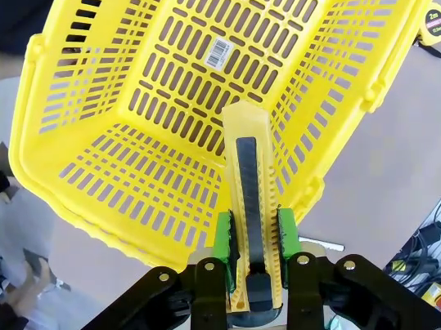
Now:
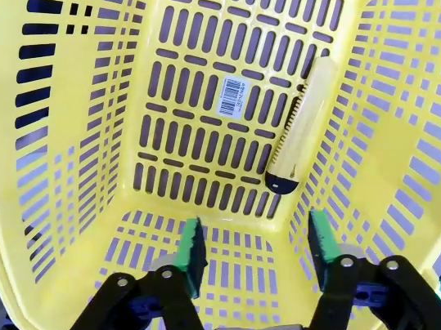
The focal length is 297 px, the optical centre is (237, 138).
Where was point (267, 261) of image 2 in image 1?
[214, 186]
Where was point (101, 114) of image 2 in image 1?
[123, 37]
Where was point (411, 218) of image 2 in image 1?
[313, 139]
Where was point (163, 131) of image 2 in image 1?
[162, 68]
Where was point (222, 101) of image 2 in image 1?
[210, 55]
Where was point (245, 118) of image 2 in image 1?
[224, 71]
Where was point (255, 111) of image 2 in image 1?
[233, 68]
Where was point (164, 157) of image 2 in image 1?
[158, 88]
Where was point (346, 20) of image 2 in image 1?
[315, 16]
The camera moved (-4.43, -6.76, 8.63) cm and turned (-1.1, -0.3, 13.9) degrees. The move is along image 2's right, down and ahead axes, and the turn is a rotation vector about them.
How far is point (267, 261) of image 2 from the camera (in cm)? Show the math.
In image 1: (214, 186)
Lens distortion: too large to triangulate
Depth ~ 28.7 cm
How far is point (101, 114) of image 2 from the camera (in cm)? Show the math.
In image 1: (123, 37)
Lens distortion: too large to triangulate
Depth ~ 22.1 cm
